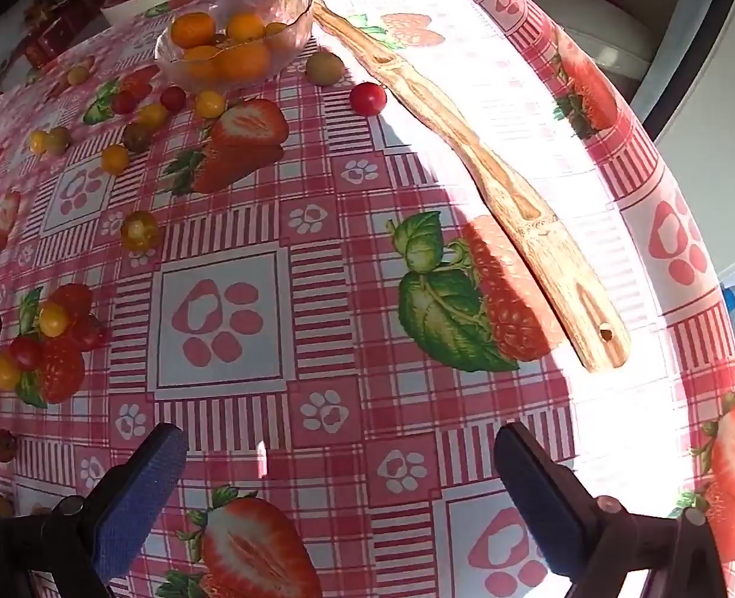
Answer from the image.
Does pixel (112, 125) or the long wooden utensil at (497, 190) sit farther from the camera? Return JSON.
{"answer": "pixel (112, 125)"}
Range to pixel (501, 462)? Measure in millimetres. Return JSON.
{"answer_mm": 98}
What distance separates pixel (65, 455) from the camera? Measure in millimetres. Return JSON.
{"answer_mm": 134}
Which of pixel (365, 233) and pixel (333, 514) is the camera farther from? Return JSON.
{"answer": "pixel (365, 233)"}
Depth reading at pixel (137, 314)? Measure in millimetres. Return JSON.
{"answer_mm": 163}
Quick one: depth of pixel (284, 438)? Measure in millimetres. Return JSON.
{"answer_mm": 140}
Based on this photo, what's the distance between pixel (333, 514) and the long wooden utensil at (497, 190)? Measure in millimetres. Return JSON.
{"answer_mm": 168}
